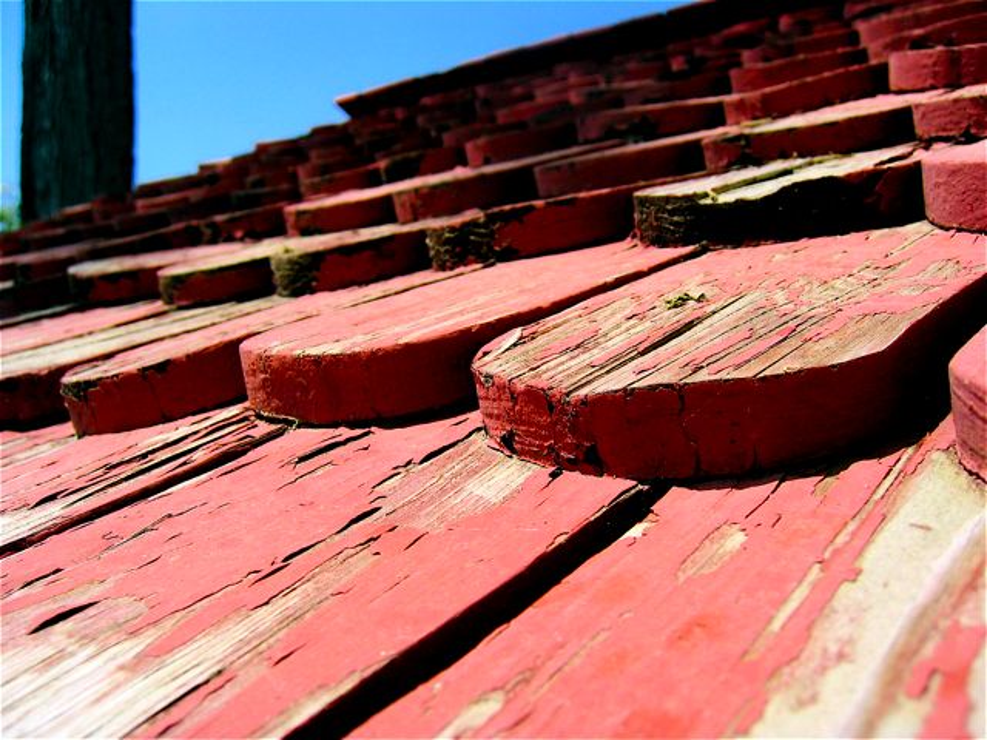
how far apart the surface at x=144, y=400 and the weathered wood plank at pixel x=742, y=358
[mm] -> 229 millimetres
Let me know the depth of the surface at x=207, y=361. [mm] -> 515 millimetres
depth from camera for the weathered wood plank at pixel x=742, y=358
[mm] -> 385 millimetres
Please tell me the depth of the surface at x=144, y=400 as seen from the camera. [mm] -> 512 millimetres
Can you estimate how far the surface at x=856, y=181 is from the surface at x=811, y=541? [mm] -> 184 millimetres
